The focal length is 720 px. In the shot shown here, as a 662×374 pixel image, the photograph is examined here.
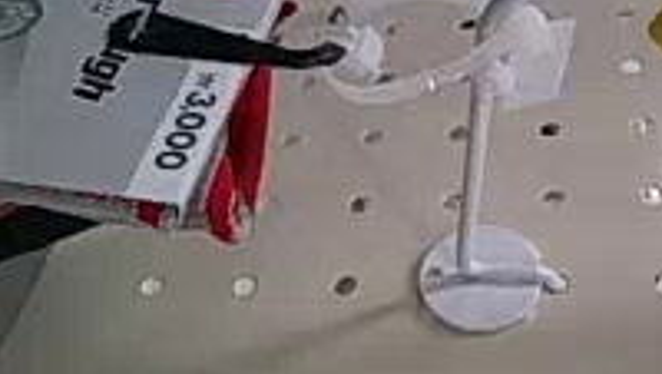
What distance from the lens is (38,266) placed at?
0.653 meters

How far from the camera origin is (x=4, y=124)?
12.9 cm

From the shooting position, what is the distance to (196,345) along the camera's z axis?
7.97 inches

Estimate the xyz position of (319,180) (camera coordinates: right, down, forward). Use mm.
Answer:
(-3, -2, 232)

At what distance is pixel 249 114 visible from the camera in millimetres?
146

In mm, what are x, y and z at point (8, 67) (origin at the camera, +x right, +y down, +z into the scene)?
(-58, -22, 138)

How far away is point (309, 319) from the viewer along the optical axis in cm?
19.9

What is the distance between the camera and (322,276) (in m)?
0.207

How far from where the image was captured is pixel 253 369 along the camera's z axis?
0.634 ft

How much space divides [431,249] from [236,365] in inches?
2.36

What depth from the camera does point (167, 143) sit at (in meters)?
0.124

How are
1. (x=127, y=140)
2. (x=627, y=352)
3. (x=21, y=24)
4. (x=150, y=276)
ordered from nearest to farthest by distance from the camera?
(x=127, y=140) → (x=21, y=24) → (x=627, y=352) → (x=150, y=276)

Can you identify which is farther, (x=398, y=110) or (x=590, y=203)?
(x=398, y=110)

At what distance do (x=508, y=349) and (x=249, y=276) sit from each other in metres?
0.078

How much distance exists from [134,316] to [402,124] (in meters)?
0.101

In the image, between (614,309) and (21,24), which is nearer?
(21,24)

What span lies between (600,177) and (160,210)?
0.449 feet

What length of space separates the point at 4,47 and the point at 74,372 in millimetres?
101

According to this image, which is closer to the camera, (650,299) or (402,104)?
(650,299)

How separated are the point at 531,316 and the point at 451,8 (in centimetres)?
14.0

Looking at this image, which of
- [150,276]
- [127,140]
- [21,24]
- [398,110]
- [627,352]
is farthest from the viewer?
[398,110]

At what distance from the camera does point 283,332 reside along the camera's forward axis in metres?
0.198

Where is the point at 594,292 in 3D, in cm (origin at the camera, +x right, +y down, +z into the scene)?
(6.9, 2.8, 18.1)
